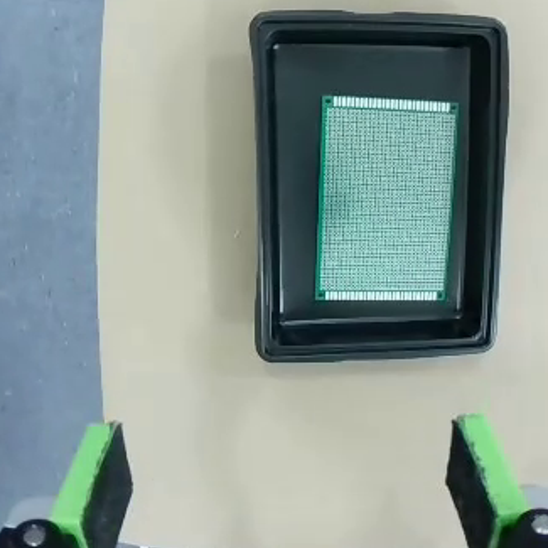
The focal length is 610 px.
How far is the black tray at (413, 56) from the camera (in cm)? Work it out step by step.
Actual size: about 18.8 cm
Opposite edges: (378, 16), (378, 356)
Size in pixels = 356 - 16 = 340 px
Distance from the camera = focal length * actual size / size in pixels = 610 * 18.8 / 340 = 33.7 cm
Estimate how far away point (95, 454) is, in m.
0.119
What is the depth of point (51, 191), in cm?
120.9
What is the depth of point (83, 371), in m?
1.299
